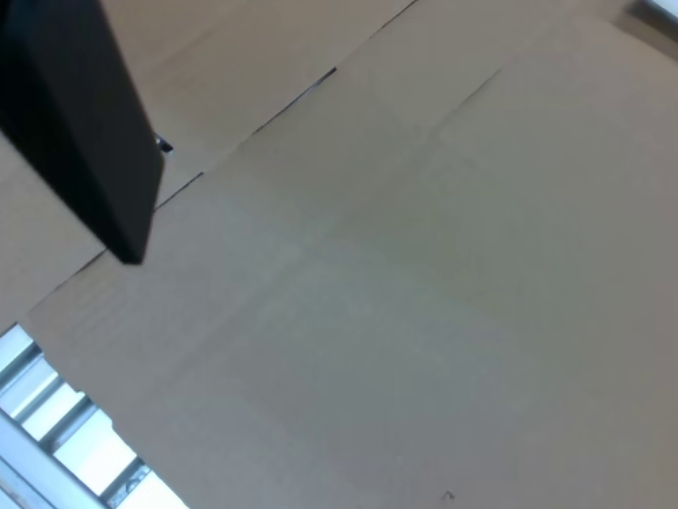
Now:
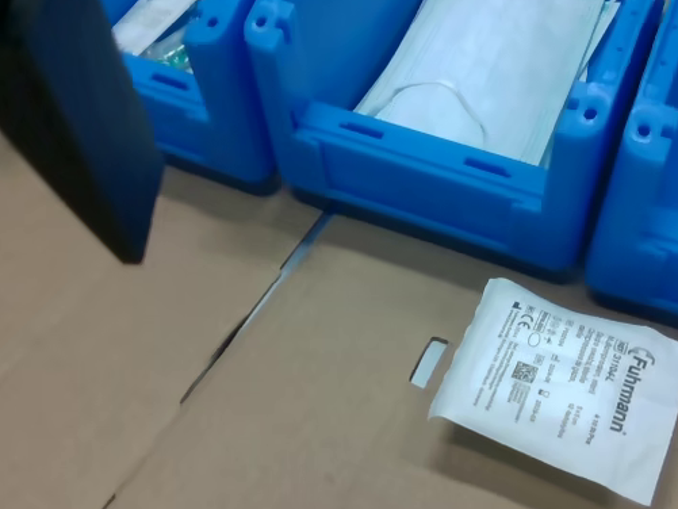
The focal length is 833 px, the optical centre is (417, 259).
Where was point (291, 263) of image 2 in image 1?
out of view
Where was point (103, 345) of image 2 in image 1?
out of view
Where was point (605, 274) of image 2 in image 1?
out of view
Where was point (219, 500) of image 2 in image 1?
[483, 9]
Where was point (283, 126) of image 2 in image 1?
out of view
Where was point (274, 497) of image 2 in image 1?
[514, 15]
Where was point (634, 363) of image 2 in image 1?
out of view
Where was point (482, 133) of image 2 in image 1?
out of view
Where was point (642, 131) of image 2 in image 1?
out of view
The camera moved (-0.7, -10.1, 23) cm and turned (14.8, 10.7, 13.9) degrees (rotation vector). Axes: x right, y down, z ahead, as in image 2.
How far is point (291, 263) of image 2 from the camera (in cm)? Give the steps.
Match in image 1: out of view, so can't triangulate
Depth ≈ 39.8 cm
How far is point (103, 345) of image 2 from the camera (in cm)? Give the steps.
Match in image 1: out of view, so can't triangulate
Depth ≈ 36.0 cm
